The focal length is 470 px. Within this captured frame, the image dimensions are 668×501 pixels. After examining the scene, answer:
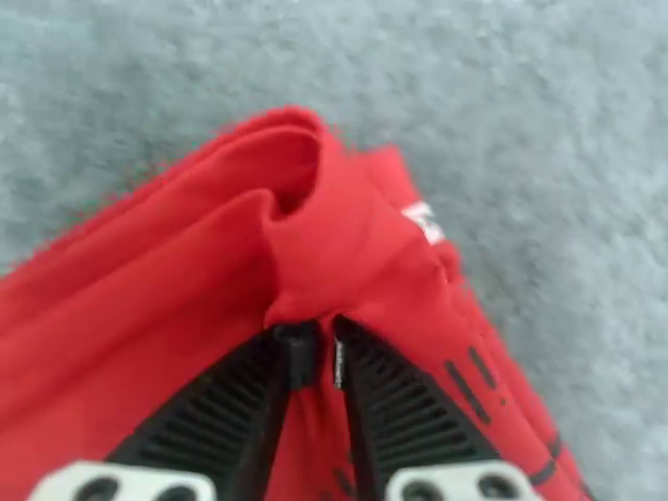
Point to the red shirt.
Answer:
(344,231)

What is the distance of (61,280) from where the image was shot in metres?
0.11

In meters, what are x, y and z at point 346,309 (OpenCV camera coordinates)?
(0.000, 0.015, 0.120)

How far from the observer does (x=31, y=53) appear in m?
0.12

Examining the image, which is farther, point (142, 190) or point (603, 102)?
point (603, 102)

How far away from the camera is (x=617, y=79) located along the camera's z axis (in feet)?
0.47

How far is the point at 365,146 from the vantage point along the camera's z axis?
0.13 meters

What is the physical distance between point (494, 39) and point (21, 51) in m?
0.13

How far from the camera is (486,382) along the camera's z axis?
0.385ft

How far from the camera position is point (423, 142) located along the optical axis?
0.437ft

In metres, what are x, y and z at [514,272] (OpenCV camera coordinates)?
(0.050, 0.006, 0.139)

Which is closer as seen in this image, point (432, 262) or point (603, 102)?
point (432, 262)

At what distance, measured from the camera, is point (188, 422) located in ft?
0.29

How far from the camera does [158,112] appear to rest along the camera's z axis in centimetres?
12.2

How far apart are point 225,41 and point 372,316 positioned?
0.267 ft

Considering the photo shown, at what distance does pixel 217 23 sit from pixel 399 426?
108 millimetres

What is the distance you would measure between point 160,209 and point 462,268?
83 mm
